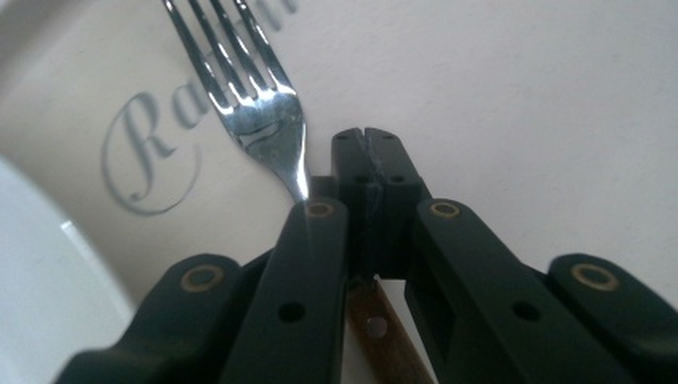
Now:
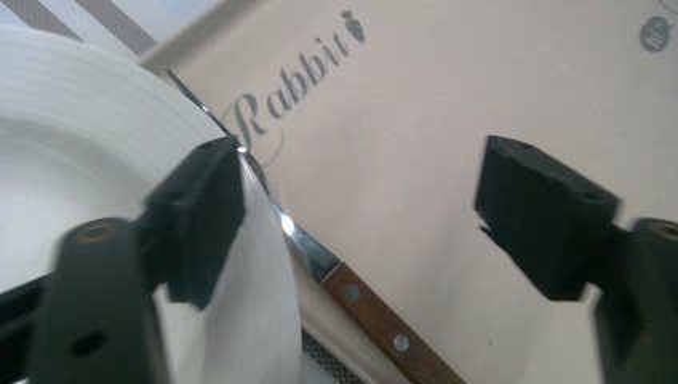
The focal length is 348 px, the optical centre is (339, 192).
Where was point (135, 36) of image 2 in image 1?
out of view
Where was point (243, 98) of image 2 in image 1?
[137, 100]
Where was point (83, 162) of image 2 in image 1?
out of view
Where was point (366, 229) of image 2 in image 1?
hidden
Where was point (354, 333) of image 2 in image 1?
out of view
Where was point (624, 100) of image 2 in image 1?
out of view
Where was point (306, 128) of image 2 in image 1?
[232, 141]
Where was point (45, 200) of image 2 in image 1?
out of view
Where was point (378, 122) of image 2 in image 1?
[342, 122]
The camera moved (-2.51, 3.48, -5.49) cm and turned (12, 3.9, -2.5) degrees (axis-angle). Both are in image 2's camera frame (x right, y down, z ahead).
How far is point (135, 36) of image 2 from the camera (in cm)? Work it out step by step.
In image 1: out of view, so can't triangulate
Depth ≈ 16.5 cm
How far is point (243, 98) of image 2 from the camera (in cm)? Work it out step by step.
In image 1: (137, 100)
Lens distortion: small
Corrected for the turn = (137, 100) rotated by (-12, -3.9, 2.5) degrees = (115, 164)
Parallax in x = 115 - 243 = -128 px
Pixels from centre = 115 - 339 = -224 px
Depth = (focal length * move right - pixels from centre * move ahead) / parallax = (348 * (-2.51) - (-224) * (-5.49)) / (-128) = (-873.48 - 1229.76) / (-128) = -2103.24 / (-128) = 16.4 cm
